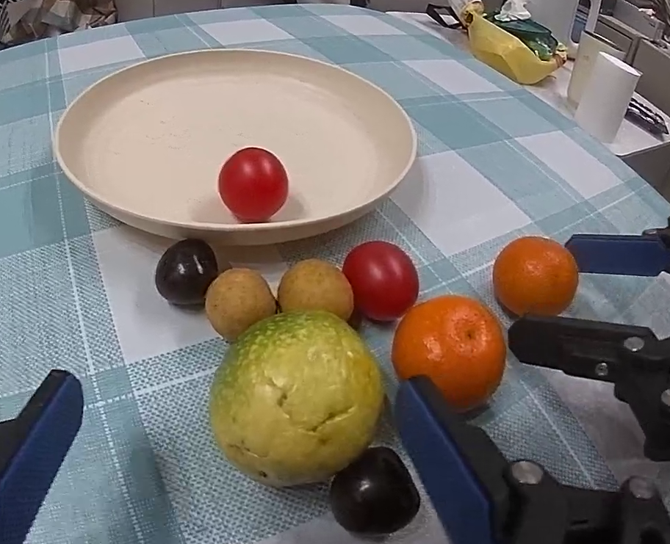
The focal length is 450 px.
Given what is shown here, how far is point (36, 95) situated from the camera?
333 millimetres

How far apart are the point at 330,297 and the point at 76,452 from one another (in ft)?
0.400

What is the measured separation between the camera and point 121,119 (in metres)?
0.300

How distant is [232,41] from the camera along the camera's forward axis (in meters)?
0.464

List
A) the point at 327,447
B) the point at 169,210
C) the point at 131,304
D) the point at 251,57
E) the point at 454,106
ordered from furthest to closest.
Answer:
the point at 454,106, the point at 251,57, the point at 169,210, the point at 131,304, the point at 327,447

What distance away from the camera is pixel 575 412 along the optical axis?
20.0cm

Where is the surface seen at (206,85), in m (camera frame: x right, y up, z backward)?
(-0.105, 0.161, -0.354)

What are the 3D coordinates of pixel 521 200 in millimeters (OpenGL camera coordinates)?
(143, 51, -319)

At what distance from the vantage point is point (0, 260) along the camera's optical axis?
197mm

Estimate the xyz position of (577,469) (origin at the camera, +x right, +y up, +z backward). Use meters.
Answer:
(0.121, -0.092, -0.179)

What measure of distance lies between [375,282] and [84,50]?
451 millimetres

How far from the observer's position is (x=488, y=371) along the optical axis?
175 mm

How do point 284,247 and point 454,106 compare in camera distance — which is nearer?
point 284,247

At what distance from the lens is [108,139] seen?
0.924 feet

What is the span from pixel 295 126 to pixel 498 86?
0.309m

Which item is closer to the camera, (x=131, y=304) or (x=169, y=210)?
(x=131, y=304)

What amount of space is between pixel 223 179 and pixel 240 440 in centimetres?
14.8

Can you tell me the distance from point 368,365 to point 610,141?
83.7 cm

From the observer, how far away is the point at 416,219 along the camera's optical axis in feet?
0.920

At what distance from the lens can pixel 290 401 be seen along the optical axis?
126 millimetres

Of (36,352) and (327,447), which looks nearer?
(327,447)

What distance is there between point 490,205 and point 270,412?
0.787ft

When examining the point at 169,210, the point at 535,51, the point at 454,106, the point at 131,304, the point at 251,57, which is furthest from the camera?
the point at 535,51
